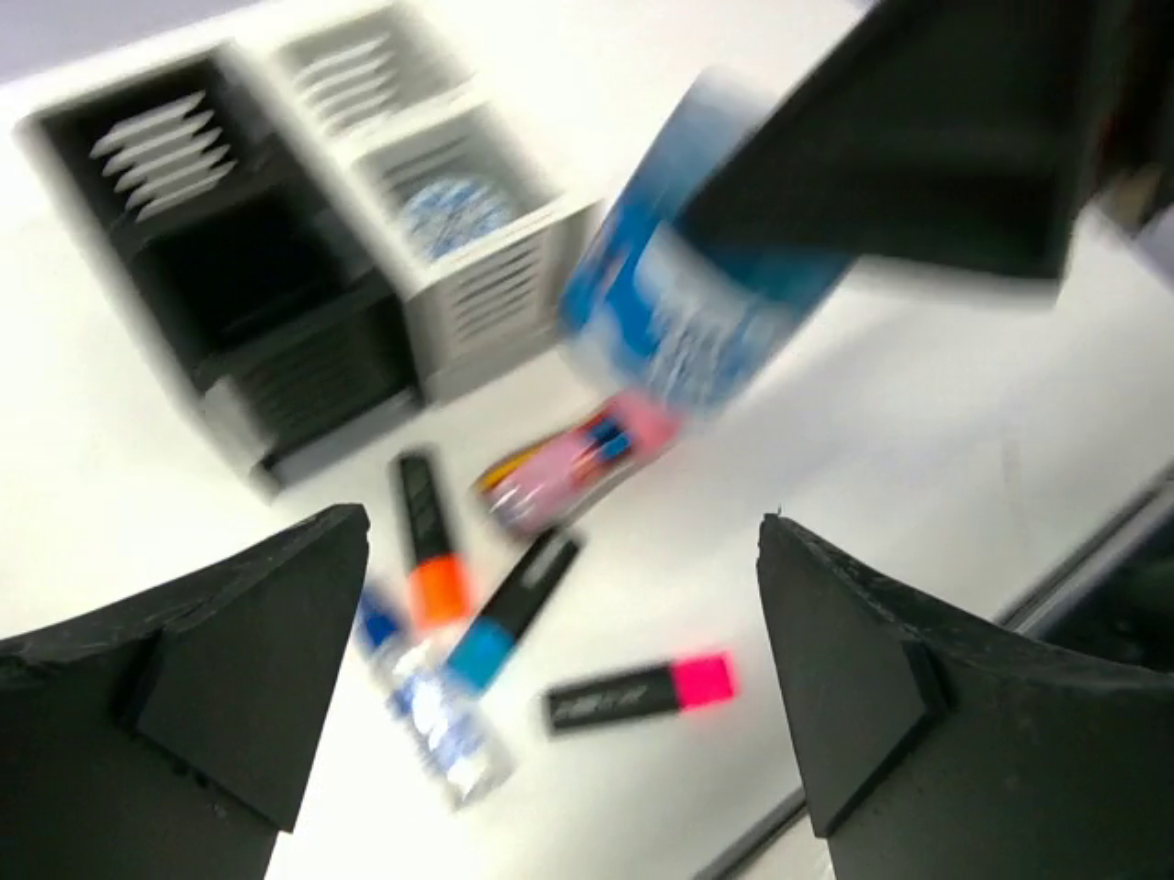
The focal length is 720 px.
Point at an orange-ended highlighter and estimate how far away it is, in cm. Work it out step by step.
Pixel: (437, 582)
Edge pixels: (417, 449), (444, 623)
Apparent size = √((444 - 417)² + (623 - 449)²) = 176 px
Physical size ≈ 10.4 cm
Depth = focal length · physical size / apparent size = 720 · 10.4 / 176 = 42.5 cm
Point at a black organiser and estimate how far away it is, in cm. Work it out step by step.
Pixel: (303, 362)
Edge pixels: (147, 309), (328, 200)
Apparent size = √((328 - 147)² + (309 - 200)²) = 211 px
Physical size ≈ 9.7 cm
Depth = focal length · physical size / apparent size = 720 · 9.7 / 211 = 33.1 cm
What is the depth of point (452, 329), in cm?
40.6
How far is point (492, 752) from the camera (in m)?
0.381
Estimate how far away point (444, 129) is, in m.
0.383
